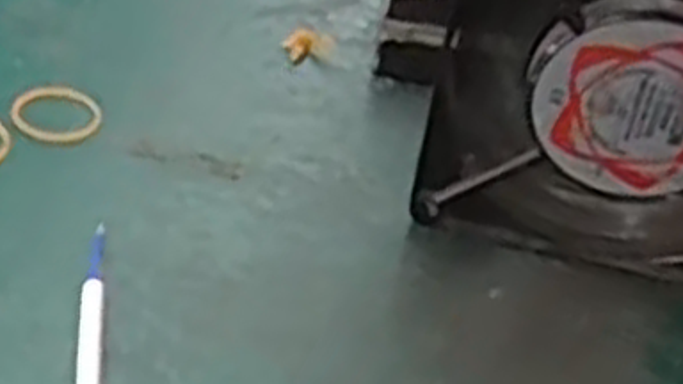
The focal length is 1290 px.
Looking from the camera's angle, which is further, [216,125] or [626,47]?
[216,125]

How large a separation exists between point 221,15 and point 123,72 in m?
0.070

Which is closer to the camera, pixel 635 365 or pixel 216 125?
pixel 635 365

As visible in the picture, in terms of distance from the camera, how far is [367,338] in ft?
1.266

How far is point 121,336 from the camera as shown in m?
0.368

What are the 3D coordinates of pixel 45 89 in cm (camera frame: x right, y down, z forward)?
(-10.7, -3.7, 45.7)

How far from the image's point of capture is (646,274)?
1.403ft

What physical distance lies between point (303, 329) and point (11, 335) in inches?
3.38

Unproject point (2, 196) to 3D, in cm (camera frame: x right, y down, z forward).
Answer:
(-11.1, 0.2, 41.5)

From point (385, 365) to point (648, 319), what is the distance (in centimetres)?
8.9

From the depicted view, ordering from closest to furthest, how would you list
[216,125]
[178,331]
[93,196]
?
1. [178,331]
2. [93,196]
3. [216,125]

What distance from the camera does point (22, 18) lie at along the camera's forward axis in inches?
19.88

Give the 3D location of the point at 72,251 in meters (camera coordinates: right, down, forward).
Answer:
(-0.084, 0.019, 0.397)

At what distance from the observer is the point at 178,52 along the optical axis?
19.84 inches

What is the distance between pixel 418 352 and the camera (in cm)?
38.5

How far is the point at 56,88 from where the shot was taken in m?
0.459

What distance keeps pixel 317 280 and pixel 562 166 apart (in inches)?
3.30

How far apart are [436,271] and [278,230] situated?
0.171 feet

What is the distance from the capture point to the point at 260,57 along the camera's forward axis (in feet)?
1.668

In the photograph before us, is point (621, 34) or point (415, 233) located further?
point (415, 233)

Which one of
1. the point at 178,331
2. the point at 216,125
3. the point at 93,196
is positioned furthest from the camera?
the point at 216,125

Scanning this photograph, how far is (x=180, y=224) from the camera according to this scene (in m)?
0.414
